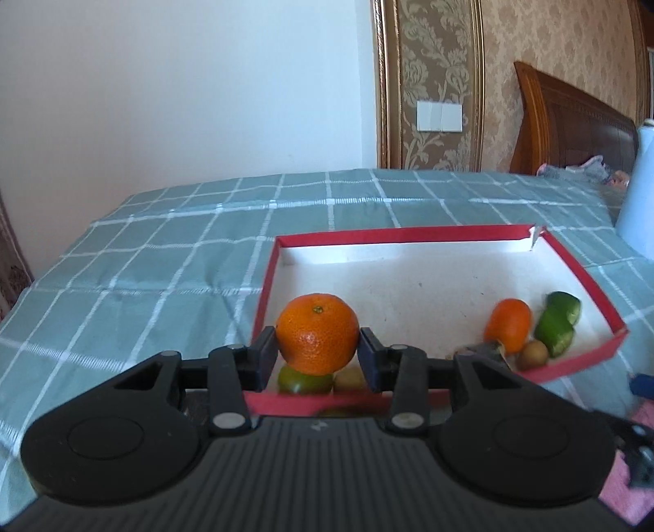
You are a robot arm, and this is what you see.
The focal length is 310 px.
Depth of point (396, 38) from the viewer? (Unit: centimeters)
Roughly 61.0 centimeters.
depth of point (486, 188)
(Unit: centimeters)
Roughly 49.5 centimeters.
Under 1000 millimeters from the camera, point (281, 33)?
Yes.
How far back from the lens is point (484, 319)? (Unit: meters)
0.226 meters.
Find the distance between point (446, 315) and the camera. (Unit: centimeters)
Point (446, 315) sits about 23.5 centimeters away.
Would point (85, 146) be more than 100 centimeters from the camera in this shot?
No.
